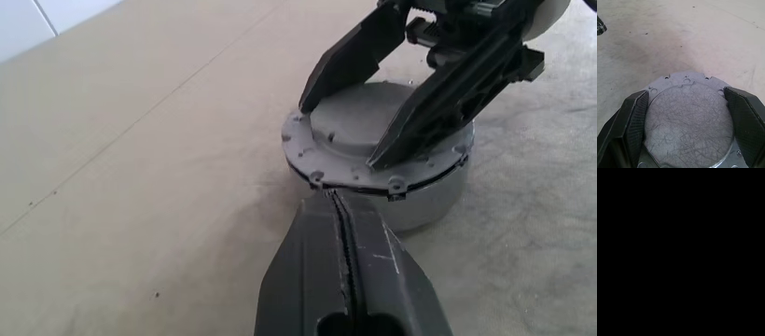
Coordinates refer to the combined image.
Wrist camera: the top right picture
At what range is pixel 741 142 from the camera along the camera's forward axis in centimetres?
7.4

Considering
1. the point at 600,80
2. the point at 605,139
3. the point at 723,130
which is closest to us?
the point at 605,139

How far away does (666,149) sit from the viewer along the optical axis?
0.072m

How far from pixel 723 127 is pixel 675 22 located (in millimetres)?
141

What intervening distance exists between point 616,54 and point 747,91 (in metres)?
0.118

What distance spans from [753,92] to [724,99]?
0.89 inches

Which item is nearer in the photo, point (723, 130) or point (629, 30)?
point (723, 130)

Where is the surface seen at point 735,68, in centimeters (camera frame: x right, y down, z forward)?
(4.7, -1.4, 11.9)

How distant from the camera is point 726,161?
0.072 meters

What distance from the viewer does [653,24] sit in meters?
0.169

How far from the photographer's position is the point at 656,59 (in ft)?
0.399

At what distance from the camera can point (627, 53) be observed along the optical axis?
0.131 m

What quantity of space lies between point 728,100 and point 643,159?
0.063 metres

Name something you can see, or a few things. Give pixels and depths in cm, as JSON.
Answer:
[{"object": "grey lid", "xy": [691, 119], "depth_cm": 8.4}]

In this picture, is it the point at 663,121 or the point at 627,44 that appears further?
the point at 627,44

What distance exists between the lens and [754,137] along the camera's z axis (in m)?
0.064

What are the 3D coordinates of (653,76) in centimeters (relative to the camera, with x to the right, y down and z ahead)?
(-2.1, -0.5, 10.4)

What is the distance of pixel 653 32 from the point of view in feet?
0.523
